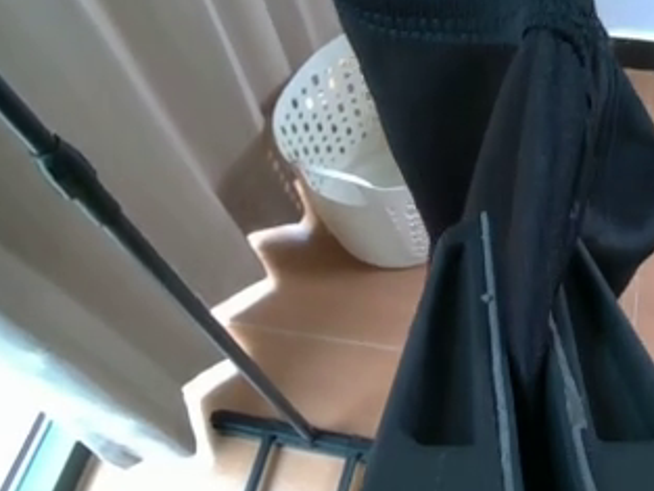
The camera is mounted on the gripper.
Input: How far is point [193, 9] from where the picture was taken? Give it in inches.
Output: 40.8 inches
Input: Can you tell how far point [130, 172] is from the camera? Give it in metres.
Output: 1.022 metres
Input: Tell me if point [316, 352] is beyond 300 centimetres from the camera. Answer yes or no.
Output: no
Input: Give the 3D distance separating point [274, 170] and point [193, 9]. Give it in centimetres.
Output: 38.7 centimetres
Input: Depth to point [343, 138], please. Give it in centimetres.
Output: 143.0 centimetres
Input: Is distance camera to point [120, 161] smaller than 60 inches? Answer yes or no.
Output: yes
